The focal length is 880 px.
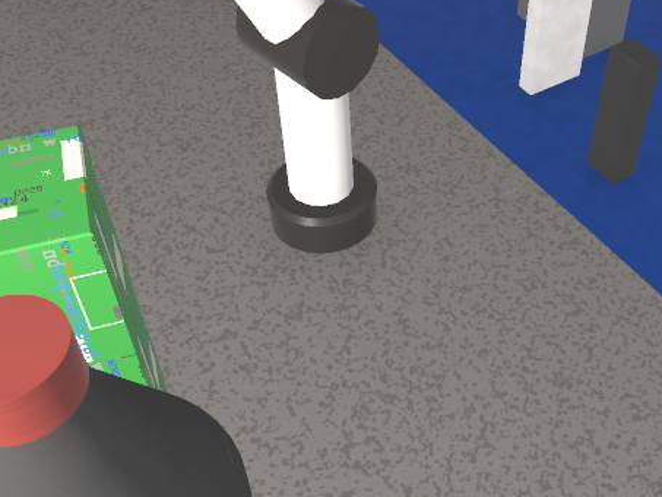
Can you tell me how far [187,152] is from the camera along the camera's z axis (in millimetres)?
726

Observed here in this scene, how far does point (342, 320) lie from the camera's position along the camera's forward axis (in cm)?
59.6

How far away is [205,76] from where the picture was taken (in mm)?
799

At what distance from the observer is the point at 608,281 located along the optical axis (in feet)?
1.984

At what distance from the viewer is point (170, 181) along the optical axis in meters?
0.703

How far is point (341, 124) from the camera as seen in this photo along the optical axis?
58.1 centimetres

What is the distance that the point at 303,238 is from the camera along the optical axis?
0.627m

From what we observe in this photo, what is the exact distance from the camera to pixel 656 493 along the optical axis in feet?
1.618

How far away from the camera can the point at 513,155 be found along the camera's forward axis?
6.832ft
